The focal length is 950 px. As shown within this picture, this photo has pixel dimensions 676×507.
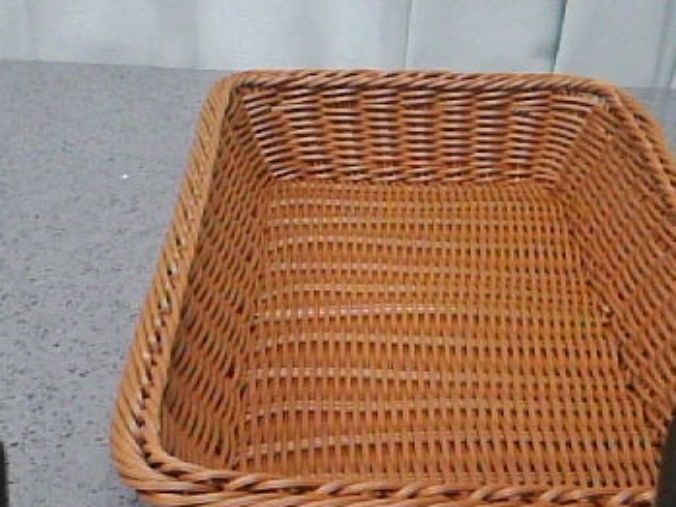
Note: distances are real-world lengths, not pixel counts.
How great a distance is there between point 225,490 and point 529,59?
0.53 m

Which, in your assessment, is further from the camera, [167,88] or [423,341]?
[167,88]

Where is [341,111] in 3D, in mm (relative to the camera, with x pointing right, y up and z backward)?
(2, 83, -552)

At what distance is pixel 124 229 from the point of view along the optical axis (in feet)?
1.72

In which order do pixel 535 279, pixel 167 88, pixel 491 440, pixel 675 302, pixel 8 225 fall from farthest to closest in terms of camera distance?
pixel 167 88 > pixel 8 225 > pixel 535 279 > pixel 675 302 > pixel 491 440

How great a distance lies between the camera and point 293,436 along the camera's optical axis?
0.38 meters

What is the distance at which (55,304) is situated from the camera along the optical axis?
463mm

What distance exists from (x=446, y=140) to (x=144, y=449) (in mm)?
322

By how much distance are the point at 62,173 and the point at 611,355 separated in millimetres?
338

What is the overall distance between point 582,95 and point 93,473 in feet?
1.12

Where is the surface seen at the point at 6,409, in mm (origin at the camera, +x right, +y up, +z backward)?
(-138, -65, -400)

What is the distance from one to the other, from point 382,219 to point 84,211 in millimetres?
168

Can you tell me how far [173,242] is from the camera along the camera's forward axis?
0.39m

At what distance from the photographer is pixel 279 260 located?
1.604 ft

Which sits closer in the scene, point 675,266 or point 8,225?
point 675,266

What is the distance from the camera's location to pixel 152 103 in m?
0.67

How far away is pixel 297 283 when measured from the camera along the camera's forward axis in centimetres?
47.3

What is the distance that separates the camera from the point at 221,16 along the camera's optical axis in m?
0.71

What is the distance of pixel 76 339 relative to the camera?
17.35 inches

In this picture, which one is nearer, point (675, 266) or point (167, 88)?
point (675, 266)

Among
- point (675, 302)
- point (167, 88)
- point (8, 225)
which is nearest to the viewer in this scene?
point (675, 302)

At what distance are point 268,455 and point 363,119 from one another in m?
0.24

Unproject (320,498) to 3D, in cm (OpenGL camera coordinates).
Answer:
(-0.5, -7.2, -27.7)
